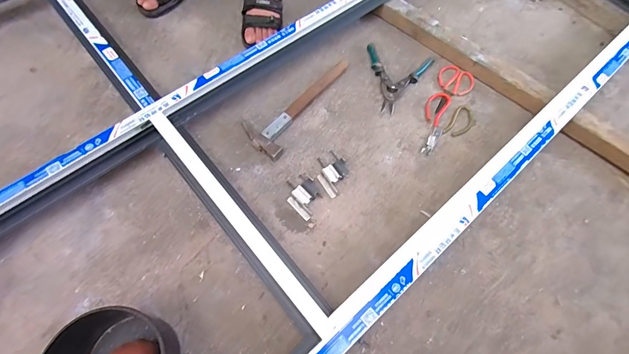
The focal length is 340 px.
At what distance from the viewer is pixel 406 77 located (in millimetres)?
860

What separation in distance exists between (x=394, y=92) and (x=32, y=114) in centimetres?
90.9

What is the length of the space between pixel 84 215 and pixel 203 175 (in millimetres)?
288

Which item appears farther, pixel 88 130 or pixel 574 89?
pixel 88 130

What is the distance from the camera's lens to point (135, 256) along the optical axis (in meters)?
0.706

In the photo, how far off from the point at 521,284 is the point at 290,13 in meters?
0.866

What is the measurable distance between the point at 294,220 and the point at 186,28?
1.996ft

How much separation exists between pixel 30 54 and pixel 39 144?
274 millimetres

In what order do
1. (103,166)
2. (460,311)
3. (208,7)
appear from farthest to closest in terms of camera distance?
(208,7)
(103,166)
(460,311)

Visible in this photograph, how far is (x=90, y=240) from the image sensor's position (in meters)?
0.727

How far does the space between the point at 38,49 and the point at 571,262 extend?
1.401 m

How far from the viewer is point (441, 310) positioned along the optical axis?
66.9 cm

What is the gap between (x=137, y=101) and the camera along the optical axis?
712 millimetres

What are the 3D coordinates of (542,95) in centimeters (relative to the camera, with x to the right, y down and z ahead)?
(57.0, -20.4, 80.1)

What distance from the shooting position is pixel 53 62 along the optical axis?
0.913 metres

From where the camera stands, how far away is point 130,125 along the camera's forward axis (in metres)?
0.706

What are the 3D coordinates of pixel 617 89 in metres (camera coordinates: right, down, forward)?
(0.826, -0.238, 0.863)

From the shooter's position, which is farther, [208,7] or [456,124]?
[208,7]

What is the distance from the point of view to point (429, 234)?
24.51 inches

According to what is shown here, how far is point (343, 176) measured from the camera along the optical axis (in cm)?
74.1

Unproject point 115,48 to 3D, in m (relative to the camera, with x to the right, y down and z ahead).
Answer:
(-0.442, -0.289, 0.773)

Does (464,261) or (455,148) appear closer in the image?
(464,261)

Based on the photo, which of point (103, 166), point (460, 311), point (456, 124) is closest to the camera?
point (460, 311)
